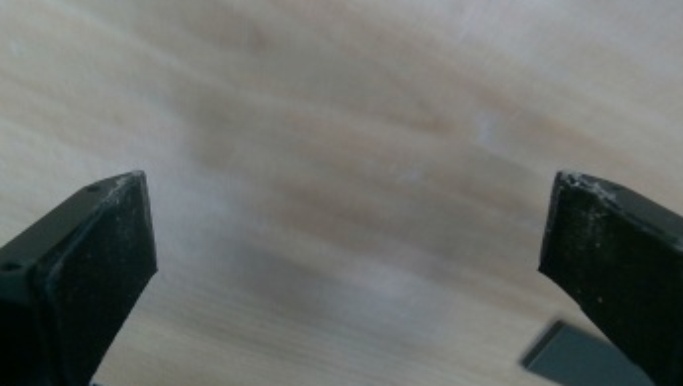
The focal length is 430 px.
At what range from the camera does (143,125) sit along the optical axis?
11.0cm

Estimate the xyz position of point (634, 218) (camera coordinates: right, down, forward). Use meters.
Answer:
(0.049, 0.004, 0.074)

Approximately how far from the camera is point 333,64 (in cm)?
10.5

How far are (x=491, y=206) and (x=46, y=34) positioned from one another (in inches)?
4.86

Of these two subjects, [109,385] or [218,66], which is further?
[109,385]

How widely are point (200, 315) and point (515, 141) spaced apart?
106 millimetres

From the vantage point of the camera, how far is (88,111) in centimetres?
10.8

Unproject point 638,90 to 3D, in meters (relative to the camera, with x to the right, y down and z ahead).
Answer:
(0.075, -0.026, 0.110)

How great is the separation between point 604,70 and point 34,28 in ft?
0.460

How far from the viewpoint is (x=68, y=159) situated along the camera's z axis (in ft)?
0.371

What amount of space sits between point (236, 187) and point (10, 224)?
67mm

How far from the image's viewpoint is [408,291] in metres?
0.134

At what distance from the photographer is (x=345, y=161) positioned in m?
0.116

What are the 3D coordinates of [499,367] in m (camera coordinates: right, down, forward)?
(0.052, 0.058, 0.147)

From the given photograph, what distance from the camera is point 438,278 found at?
0.132 meters

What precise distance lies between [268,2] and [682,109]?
10.8 cm

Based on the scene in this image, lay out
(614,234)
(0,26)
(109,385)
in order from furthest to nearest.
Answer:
(109,385) → (0,26) → (614,234)

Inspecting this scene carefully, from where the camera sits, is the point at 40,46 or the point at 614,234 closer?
the point at 614,234

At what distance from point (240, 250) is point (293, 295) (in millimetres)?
22

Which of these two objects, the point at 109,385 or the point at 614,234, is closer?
the point at 614,234

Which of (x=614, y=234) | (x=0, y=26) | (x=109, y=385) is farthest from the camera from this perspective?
(x=109, y=385)

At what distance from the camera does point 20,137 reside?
11.0cm

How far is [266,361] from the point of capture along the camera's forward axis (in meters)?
0.142
